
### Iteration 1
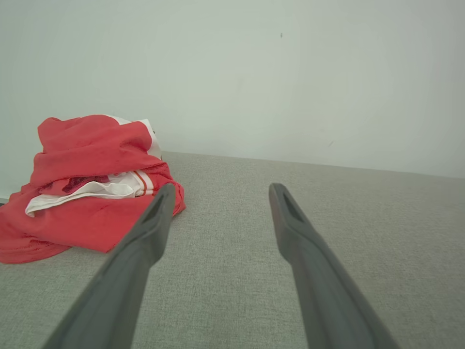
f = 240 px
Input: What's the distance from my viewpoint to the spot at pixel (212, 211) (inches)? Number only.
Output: 12.4

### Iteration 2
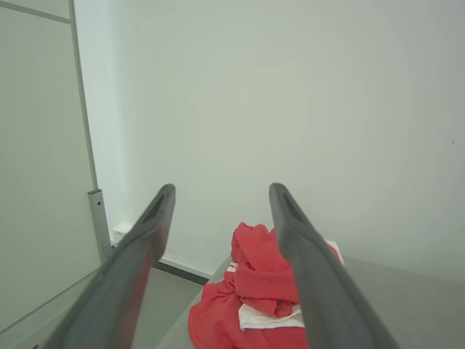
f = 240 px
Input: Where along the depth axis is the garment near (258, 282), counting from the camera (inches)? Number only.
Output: 12.5

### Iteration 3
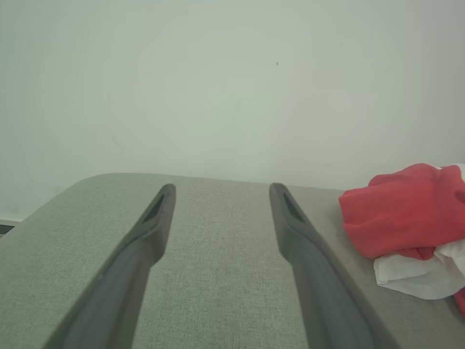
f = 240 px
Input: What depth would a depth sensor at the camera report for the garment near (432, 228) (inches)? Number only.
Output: 9.1
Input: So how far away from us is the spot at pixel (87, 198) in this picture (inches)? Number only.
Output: 15.6
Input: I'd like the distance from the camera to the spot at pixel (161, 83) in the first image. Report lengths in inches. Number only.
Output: 22.2
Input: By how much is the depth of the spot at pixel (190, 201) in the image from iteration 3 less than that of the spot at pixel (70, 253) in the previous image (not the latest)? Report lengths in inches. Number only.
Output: 13.8

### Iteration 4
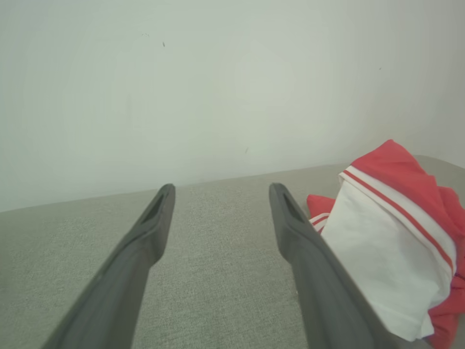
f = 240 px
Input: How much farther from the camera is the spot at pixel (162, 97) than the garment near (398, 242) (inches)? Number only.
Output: 12.0
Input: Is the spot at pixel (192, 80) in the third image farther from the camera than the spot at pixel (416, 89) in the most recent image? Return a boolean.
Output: False

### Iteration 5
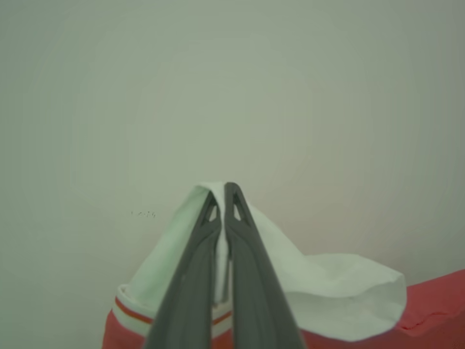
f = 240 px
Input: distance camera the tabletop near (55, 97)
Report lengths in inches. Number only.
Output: 6.2
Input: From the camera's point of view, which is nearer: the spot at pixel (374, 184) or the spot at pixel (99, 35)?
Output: spot at pixel (99, 35)
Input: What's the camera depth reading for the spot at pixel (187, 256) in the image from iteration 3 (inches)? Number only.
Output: 11.2
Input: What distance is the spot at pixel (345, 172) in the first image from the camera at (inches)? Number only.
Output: 18.5
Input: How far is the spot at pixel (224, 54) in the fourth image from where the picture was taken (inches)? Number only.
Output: 19.8
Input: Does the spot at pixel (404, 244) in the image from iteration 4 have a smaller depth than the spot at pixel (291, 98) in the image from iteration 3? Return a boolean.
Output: True
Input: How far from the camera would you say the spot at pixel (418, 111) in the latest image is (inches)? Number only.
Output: 12.9
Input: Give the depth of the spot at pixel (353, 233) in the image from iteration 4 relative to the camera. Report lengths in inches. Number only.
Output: 8.3
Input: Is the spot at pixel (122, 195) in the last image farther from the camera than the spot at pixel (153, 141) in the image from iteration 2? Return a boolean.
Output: False
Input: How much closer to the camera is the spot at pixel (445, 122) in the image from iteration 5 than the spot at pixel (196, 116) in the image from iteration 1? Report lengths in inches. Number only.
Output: 9.3
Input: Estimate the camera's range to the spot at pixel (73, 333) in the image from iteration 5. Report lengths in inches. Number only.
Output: 7.4
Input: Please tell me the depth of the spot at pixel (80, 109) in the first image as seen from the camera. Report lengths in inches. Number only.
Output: 23.1
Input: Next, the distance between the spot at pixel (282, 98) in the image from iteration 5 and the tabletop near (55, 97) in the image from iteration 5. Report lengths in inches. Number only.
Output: 7.3
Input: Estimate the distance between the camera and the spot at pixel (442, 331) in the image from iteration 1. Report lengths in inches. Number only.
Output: 8.5
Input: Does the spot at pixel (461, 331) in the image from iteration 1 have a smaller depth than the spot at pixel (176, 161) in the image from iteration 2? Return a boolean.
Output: True
